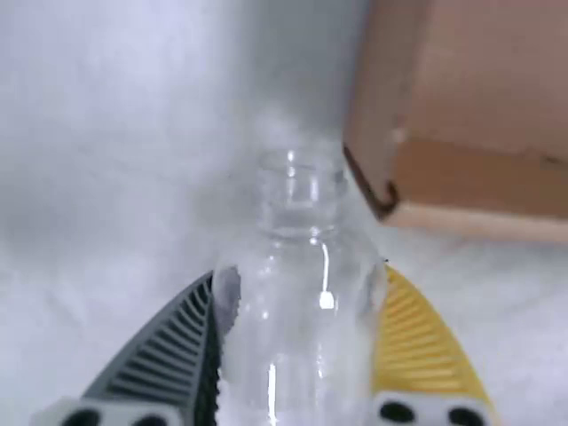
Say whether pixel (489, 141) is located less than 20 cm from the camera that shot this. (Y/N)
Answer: Y
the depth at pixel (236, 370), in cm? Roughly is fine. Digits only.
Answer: 10
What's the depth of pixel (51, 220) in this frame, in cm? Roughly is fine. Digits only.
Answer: 14
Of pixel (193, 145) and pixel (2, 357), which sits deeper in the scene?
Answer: pixel (2, 357)
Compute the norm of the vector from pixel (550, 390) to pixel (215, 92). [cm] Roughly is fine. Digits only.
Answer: 17
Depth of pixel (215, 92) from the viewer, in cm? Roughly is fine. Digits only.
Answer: 12
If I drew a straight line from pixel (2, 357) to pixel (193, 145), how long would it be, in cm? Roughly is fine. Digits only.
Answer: 11
